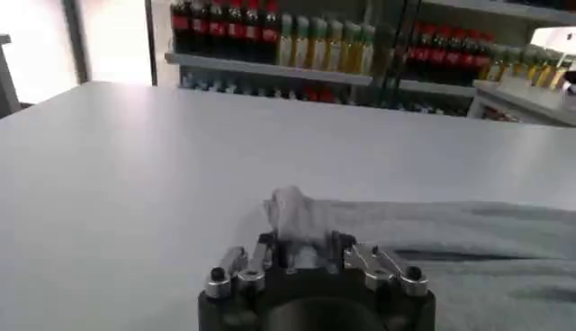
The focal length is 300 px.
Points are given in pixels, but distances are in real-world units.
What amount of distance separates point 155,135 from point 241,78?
120.0cm

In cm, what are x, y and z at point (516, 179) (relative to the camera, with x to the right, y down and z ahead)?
(30.6, 1.4, 39.7)

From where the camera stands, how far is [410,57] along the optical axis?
131.8 centimetres

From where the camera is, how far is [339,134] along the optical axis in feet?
1.499

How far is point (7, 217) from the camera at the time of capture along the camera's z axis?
219mm

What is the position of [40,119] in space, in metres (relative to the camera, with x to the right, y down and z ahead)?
(-0.313, -0.063, 0.370)

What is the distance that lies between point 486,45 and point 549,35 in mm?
644

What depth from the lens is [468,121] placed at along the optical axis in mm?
620

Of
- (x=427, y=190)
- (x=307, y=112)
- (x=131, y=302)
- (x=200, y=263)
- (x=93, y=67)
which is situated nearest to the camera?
(x=131, y=302)

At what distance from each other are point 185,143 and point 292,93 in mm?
1157

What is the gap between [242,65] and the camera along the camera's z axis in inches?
48.90

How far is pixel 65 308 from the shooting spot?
0.537 feet

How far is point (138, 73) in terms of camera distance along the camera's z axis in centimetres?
183.5

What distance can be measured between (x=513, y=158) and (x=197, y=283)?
0.503 m

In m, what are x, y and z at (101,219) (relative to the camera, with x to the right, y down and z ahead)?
(-0.146, 0.039, 0.230)

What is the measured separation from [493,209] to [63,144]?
1.479ft

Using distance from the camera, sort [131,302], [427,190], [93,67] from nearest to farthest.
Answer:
[131,302]
[427,190]
[93,67]

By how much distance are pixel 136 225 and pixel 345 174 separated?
222mm

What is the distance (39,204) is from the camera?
235mm

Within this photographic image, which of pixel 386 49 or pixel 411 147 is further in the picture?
pixel 386 49

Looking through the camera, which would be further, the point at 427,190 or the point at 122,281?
the point at 427,190

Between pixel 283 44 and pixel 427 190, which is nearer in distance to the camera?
pixel 427 190

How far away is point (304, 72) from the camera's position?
4.182ft
